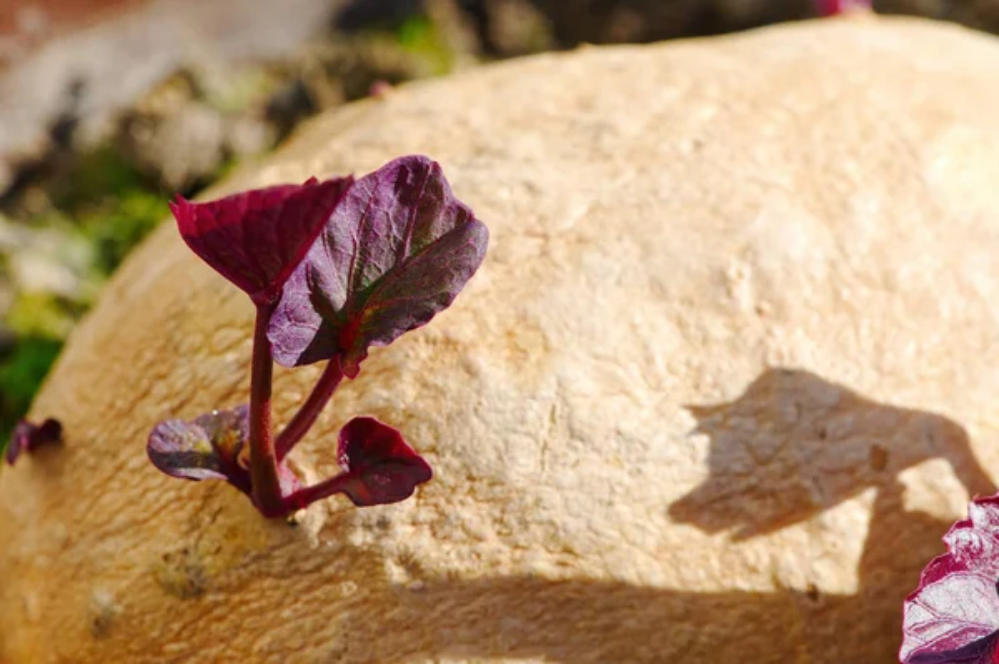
The distance from the camera to the point at [886, 155] comes out to 7.2 inches.
The distance from the camera to the purple sprout @ [323, 313] comes out to 5.6 inches.
The distance from the camera to the red stem @ [263, 421] comes out to 5.9 inches.
The distance from the camera to the purple leaf @ [378, 267] comes out to 5.7 inches.
The distance from the camera to the point at [190, 345] comes out to 7.0 inches.
The distance from the camera to the point at [520, 220] comes out to 6.9 inches.
